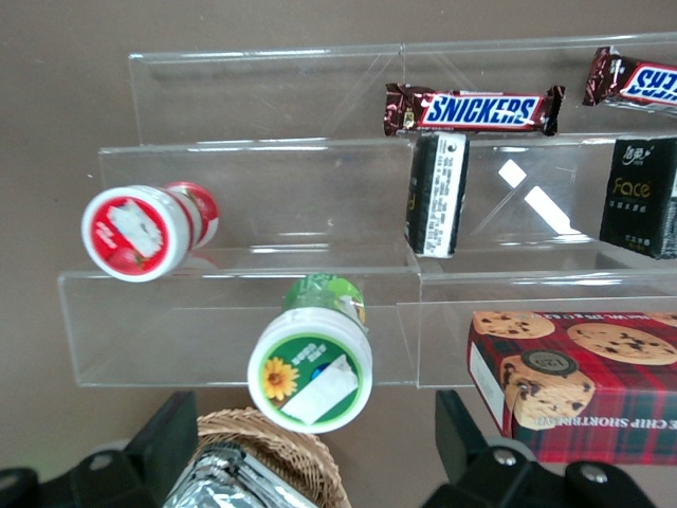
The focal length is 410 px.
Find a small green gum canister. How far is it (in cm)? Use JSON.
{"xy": [313, 359], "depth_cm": 17.4}
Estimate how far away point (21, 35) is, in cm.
36.4
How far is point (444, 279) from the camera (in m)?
0.26
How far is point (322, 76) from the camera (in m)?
0.37
